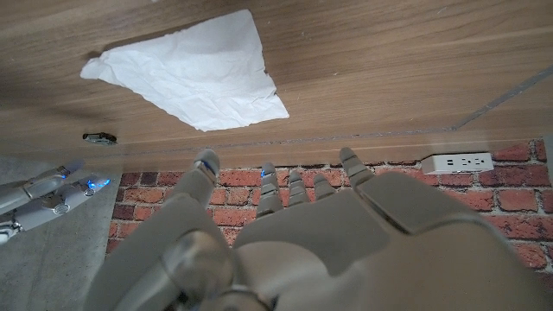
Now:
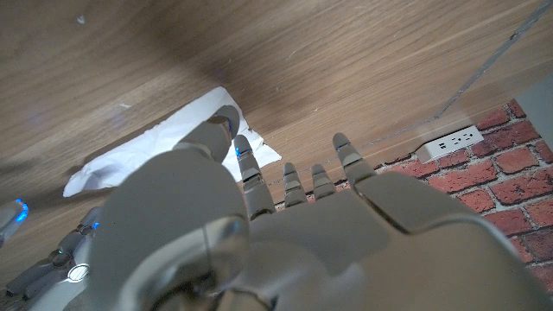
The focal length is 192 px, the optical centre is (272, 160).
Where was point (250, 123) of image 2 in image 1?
[267, 65]
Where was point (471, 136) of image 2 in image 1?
[482, 162]
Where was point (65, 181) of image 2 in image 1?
[83, 64]
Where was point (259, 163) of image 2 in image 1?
[267, 115]
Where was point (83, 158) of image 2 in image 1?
[103, 45]
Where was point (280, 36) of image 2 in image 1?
out of view
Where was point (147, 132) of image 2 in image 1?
[167, 36]
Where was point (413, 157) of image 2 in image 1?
[417, 165]
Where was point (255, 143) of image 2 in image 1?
[267, 91]
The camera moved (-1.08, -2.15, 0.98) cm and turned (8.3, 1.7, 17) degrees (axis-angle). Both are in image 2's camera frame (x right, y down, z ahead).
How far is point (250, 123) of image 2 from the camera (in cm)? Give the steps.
Match in image 1: (267, 65)
Lens distortion: small, but non-square pixels can throw off triangulation
Estimated depth ≈ 21.9 cm
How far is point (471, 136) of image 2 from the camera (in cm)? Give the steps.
Match in image 1: (482, 162)
Lens distortion: small
Corrected for the turn = (482, 162) rotated by (-8.3, -1.7, -17) degrees = (464, 131)
Shift in x = 464 - 471 = -7 px, too small to triangulate
Estimated depth ≈ 53.4 cm
